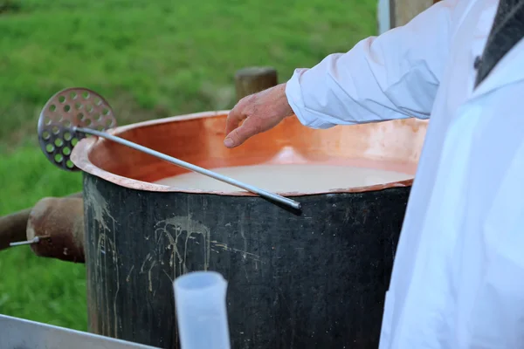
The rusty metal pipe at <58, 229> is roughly 0.5 feet across.
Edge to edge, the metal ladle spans 0.5 feet.
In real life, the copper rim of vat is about 2.9 feet long.
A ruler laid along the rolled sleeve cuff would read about 0.4 feet.
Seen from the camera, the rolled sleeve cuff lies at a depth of 6.7 feet.
